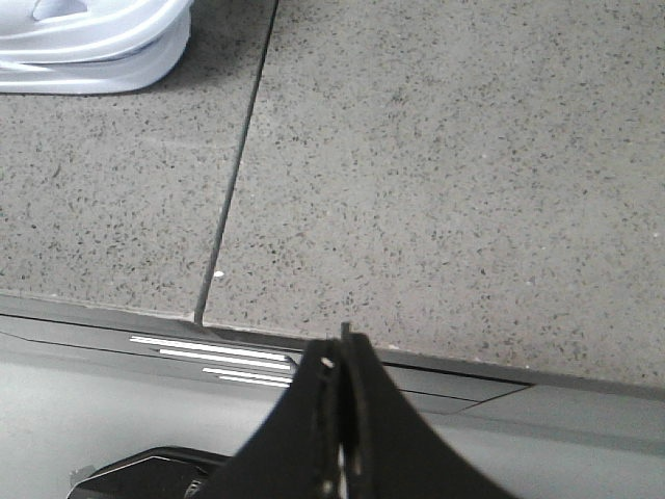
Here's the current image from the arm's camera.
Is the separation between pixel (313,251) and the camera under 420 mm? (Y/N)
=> Y.
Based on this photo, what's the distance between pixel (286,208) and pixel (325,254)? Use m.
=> Around 0.034 m.
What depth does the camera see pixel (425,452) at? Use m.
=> Close to 0.070 m.
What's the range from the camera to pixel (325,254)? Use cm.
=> It's about 26.4 cm away.
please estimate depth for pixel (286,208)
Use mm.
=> Depth: 275 mm.
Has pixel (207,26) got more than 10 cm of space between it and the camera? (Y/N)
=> Y.
